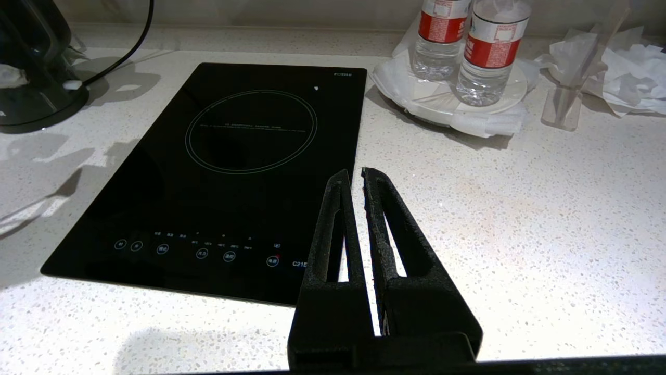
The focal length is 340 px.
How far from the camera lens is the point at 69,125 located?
50.9 centimetres

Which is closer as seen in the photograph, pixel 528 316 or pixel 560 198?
pixel 528 316

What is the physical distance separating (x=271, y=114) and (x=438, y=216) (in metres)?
0.284

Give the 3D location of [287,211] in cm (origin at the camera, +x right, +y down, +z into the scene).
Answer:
(-5.3, 2.6, 38.0)

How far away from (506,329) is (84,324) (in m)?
0.383

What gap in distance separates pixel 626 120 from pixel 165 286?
63.4cm

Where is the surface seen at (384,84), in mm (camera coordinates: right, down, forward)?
(73, -152, 486)

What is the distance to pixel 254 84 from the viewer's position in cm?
55.6

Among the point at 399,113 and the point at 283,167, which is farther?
the point at 399,113

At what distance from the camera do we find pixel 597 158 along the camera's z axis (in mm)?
429

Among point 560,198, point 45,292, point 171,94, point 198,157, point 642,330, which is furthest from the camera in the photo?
point 171,94

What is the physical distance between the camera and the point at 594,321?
0.968 feet

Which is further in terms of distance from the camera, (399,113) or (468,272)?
(399,113)

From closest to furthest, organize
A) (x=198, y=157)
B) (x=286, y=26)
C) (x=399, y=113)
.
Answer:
1. (x=198, y=157)
2. (x=399, y=113)
3. (x=286, y=26)

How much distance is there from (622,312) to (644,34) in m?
0.507

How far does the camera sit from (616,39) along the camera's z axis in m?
0.529

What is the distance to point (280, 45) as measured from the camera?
616 mm

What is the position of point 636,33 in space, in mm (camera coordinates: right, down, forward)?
(480, -247, 527)

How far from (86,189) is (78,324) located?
0.183 metres

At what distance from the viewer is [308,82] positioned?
55.5 cm

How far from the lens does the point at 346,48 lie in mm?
602

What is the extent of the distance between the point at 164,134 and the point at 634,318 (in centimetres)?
57.9

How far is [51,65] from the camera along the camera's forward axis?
47.5cm
